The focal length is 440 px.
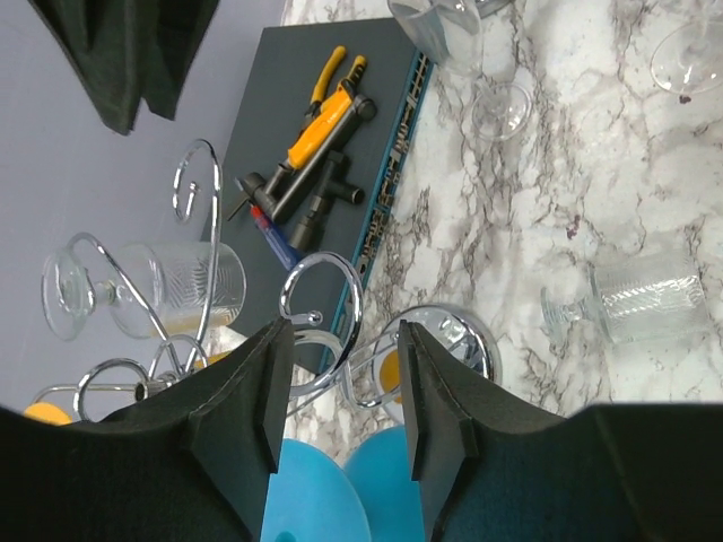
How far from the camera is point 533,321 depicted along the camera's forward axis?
1.454ft

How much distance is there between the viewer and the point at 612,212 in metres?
0.418

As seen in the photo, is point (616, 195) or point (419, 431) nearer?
point (419, 431)

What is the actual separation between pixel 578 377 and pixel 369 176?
1.013 feet

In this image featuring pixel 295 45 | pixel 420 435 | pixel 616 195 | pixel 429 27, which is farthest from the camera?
pixel 295 45

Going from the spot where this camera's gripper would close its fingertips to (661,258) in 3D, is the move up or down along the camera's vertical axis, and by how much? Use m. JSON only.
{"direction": "up", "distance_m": 0.035}

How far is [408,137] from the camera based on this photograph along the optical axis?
0.542 metres

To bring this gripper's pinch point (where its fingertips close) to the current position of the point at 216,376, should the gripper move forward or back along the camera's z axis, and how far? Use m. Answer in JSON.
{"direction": "back", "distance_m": 0.055}

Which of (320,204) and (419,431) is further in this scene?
(320,204)

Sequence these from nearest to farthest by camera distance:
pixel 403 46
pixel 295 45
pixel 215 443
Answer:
pixel 215 443 < pixel 403 46 < pixel 295 45

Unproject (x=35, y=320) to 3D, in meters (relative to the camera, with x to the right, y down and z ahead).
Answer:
(-0.400, 0.053, 0.532)

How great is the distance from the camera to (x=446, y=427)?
81 millimetres

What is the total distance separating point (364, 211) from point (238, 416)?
0.442m

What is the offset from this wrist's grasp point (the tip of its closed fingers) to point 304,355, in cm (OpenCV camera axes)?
(-6.7, 7.7, 39.0)

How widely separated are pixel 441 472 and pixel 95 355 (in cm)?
63.9

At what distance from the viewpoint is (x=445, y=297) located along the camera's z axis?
0.498 meters

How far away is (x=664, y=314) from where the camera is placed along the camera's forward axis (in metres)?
0.385

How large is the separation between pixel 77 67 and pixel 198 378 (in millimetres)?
180

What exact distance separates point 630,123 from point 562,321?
7.90 inches

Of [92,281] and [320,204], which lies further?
[320,204]

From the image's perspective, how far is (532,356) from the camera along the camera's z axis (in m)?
0.439

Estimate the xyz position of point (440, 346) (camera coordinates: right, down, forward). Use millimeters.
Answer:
(20, 18, 118)

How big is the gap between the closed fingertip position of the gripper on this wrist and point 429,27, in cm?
28.1

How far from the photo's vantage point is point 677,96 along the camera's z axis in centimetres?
40.2

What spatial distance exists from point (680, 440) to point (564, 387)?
1.420ft

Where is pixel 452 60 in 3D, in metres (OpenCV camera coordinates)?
(0.074, -0.184, 0.375)

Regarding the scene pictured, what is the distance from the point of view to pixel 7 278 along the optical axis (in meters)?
0.501
